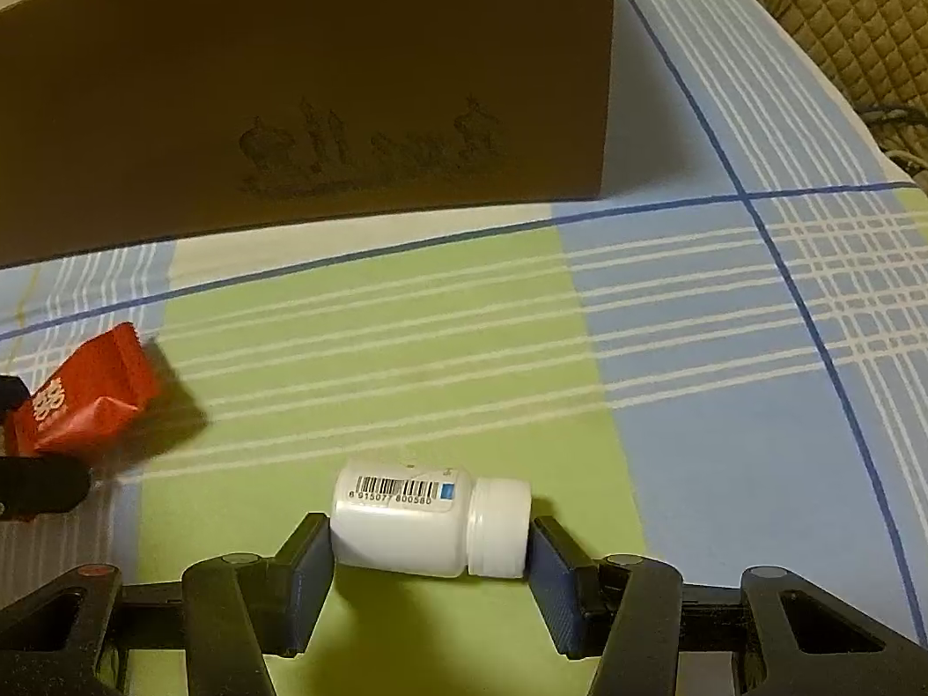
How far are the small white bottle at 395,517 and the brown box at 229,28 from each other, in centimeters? approximately 14.4 centimeters
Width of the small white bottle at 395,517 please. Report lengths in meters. approximately 0.023 meters
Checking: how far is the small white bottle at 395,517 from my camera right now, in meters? approximately 0.137 meters
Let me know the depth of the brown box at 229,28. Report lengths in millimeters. approximately 167 millimeters
